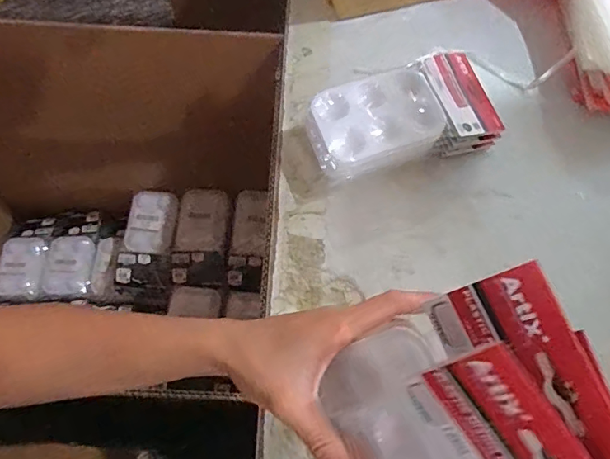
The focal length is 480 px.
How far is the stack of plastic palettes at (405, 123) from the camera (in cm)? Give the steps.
Endpoints: (312, 148), (485, 91)
Physical size ≈ 19.3 cm
Apparent size = √((485 - 312)² + (148 - 91)²) = 182 px
Distance = focal length × physical size / apparent size = 480 × 19.3 / 182 = 50.9 cm
